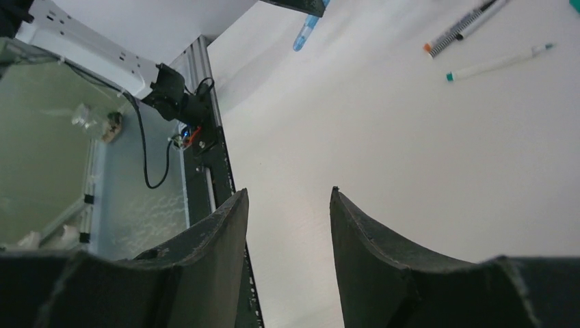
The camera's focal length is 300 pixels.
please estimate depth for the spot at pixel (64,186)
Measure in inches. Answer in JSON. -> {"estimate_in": 46.9}
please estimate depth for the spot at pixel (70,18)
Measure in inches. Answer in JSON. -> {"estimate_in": 18.1}
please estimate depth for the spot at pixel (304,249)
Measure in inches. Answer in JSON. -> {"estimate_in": 17.0}
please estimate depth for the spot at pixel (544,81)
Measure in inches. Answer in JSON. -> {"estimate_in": 13.3}
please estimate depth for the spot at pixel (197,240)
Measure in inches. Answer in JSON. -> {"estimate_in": 3.4}
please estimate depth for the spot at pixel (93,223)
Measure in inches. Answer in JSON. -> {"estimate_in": 31.9}
